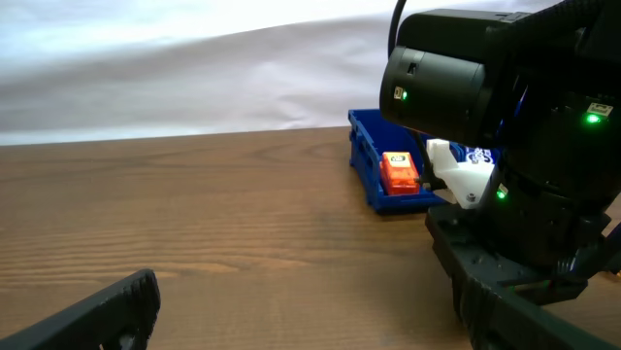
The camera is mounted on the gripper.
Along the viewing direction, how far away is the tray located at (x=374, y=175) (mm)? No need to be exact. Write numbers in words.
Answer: three hundred eighty millimetres
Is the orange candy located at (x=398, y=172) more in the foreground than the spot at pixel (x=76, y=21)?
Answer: yes
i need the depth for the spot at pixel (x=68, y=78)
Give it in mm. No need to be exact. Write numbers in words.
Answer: five hundred fifty-two millimetres
